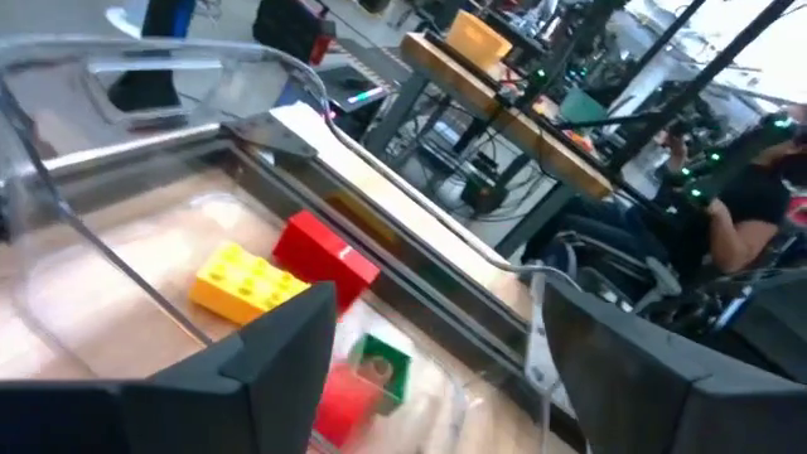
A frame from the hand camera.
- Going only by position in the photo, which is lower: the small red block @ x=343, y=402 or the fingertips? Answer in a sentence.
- The small red block @ x=343, y=402 is lower in the photo.
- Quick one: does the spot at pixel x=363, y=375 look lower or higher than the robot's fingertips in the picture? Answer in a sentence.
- In the picture, the spot at pixel x=363, y=375 appears lower than the robot's fingertips.
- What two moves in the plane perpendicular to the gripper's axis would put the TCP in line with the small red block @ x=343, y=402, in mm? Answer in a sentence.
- The alignment correction needed for the small red block @ x=343, y=402 in gripper coordinates is 42 mm left and 98 mm down.
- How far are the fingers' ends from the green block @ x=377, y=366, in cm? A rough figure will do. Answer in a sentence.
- From the end effector fingertips to the green block @ x=377, y=366 it is 13 cm.
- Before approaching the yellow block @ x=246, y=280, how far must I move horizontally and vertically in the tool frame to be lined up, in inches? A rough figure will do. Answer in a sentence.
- The sideways and vertical offset from the gripper's axis to the yellow block @ x=246, y=280 is 4 in left and 2 in down.
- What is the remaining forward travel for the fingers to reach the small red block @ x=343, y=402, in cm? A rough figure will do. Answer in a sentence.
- Along the tool axis, the small red block @ x=343, y=402 sits beyond the tool tip by 7 cm.
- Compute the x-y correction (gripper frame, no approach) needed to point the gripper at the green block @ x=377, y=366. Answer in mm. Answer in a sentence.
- The in-plane displacement from the gripper axis to the green block @ x=377, y=366 amounts to 26 mm left and 93 mm down.
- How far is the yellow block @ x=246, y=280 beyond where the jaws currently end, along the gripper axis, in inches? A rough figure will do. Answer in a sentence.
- Along the tool axis, the yellow block @ x=246, y=280 sits beyond the tool tip by 4 in.
